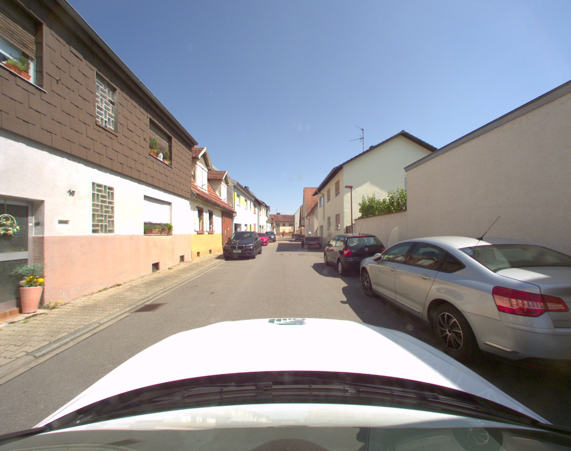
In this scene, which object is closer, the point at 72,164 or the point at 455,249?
the point at 455,249

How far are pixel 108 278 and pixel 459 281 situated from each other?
7474 millimetres

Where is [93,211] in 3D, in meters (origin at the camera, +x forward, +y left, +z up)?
(5.62, 4.71, 0.34)

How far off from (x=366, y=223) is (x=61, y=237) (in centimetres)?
1234

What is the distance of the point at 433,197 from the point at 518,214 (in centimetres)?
270

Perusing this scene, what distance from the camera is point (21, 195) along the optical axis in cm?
403

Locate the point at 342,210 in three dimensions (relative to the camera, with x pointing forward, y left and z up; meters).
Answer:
(17.71, -4.37, 1.14)

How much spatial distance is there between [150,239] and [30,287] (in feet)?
12.8

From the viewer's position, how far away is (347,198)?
17421mm

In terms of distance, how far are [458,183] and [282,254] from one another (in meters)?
10.4

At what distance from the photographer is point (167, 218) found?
31.3ft

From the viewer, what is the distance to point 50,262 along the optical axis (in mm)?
4479

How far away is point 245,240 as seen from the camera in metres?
13.4

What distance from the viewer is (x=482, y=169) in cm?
552

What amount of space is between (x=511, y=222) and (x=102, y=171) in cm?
960

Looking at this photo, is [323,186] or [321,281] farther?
[323,186]

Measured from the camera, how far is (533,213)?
14.5 feet

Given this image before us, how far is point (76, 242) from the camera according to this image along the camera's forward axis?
5.07 m

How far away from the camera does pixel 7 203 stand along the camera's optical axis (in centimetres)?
397

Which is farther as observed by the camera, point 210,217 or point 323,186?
point 323,186

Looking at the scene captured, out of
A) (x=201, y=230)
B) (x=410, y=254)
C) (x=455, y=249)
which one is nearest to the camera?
(x=455, y=249)

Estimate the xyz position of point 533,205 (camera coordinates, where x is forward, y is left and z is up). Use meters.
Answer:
(4.42, -4.71, 0.37)

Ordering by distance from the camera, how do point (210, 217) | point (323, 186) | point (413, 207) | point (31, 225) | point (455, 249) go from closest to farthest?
point (455, 249) → point (31, 225) → point (413, 207) → point (210, 217) → point (323, 186)
